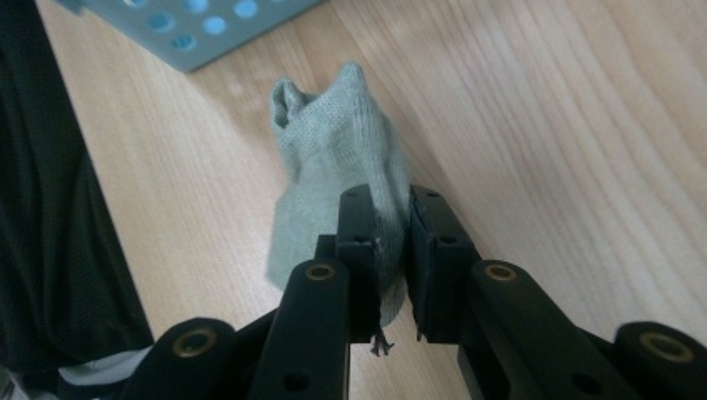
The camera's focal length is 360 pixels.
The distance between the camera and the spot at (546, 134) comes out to fifteen centimetres.
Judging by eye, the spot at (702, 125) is fourteen centimetres from the camera.
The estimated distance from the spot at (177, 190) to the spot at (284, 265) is seven centimetres.
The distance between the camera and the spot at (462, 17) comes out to sixteen centimetres.
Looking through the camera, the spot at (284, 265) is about thirteen centimetres away.
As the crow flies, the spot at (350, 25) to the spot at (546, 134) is ten centimetres.
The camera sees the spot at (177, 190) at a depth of seventeen centimetres.
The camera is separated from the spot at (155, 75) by seventeen centimetres.
